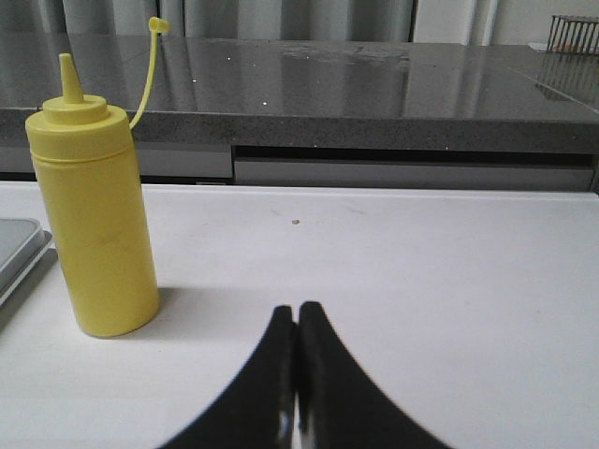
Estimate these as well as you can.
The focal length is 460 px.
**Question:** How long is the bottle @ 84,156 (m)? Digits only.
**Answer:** 0.20

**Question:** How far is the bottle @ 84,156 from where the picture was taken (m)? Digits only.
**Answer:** 0.28

